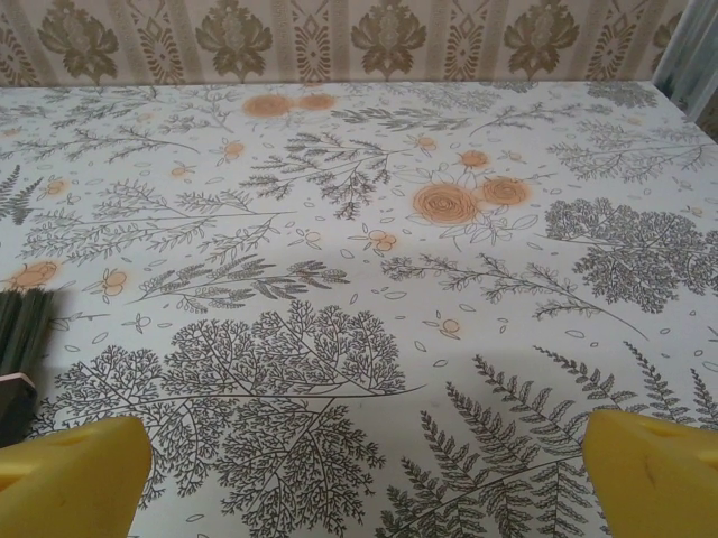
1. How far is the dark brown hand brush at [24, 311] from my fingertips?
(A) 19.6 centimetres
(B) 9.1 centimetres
A
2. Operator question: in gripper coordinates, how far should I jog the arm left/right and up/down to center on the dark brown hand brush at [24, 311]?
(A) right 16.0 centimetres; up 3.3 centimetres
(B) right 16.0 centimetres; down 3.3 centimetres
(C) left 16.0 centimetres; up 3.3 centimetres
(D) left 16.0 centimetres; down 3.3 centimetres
D
